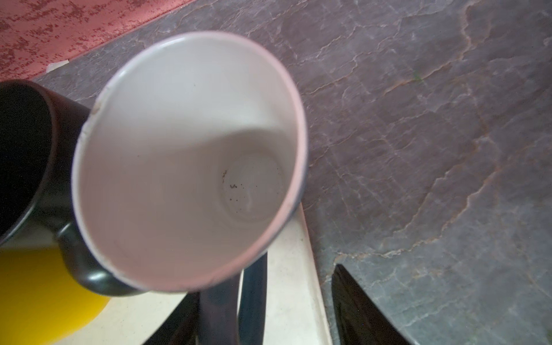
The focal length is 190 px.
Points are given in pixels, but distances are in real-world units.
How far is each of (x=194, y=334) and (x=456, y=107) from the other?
21.8 cm

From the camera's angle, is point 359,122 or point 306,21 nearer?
point 359,122

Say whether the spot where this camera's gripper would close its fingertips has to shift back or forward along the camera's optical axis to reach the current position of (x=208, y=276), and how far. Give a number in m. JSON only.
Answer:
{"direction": "back", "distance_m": 0.042}

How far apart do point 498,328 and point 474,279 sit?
2.7cm

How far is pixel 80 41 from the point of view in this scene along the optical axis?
0.25m

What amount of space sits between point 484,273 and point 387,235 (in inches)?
2.39

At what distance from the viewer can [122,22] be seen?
0.25 m

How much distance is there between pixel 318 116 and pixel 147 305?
0.676ft

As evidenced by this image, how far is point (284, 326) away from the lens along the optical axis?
0.453 ft

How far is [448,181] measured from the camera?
0.14m

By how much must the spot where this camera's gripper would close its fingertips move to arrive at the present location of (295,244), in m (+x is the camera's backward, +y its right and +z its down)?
(-0.054, 0.018, 0.004)

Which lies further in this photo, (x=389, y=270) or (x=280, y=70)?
(x=389, y=270)

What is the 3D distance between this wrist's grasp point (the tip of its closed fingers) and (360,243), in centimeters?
8.3

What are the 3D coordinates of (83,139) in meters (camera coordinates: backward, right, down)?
(-0.071, -0.069, -0.009)

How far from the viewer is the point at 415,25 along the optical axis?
174 millimetres

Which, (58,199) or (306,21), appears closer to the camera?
(58,199)

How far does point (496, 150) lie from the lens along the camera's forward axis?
5.61 inches

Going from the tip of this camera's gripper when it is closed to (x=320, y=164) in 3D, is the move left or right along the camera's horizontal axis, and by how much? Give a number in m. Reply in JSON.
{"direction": "right", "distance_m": 0.041}

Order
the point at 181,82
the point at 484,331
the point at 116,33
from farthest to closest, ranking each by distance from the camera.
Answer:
the point at 116,33, the point at 484,331, the point at 181,82

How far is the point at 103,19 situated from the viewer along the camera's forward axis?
0.24 meters

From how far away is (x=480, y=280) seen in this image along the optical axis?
12.8 cm

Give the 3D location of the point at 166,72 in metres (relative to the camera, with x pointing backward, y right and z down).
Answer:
(-0.079, -0.043, -0.036)

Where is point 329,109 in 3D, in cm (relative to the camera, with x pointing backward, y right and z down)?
(-17.1, 5.0, -4.8)

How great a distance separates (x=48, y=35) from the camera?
0.24 metres

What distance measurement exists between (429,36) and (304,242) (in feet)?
0.65

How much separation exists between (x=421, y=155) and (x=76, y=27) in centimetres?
40.0

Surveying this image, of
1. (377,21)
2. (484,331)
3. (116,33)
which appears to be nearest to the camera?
(484,331)
